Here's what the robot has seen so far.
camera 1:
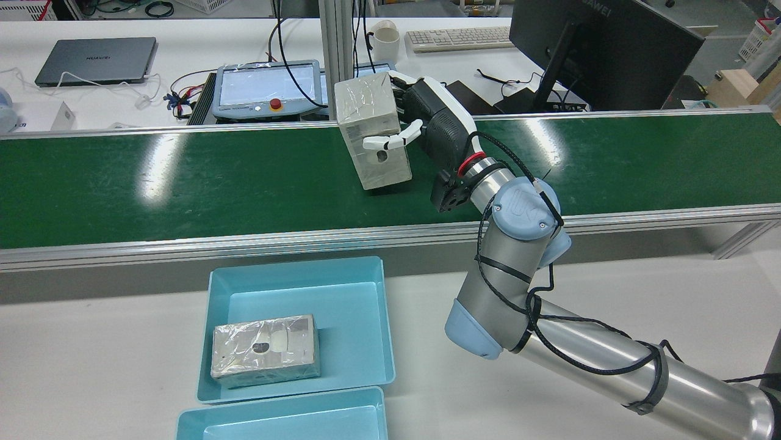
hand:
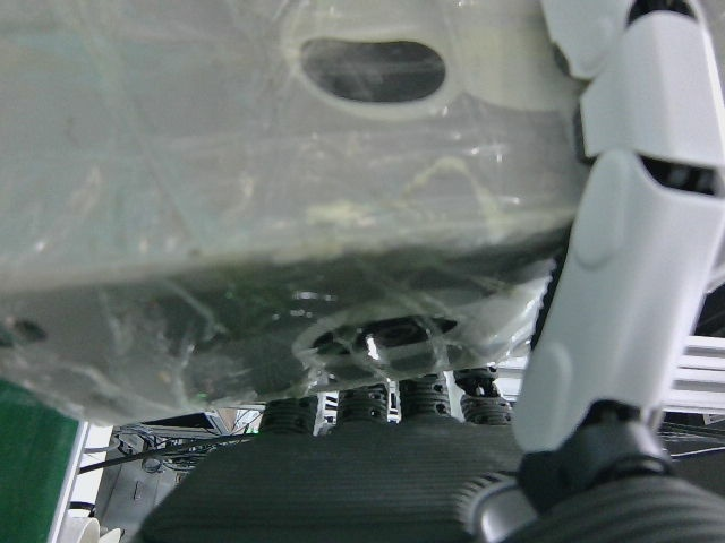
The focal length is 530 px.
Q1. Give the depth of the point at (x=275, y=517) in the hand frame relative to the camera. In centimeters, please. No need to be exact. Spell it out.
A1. twelve centimetres

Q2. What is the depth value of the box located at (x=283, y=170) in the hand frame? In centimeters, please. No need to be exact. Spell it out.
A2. twelve centimetres

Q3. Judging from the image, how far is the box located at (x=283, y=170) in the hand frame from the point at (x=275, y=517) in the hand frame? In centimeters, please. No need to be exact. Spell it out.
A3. eight centimetres

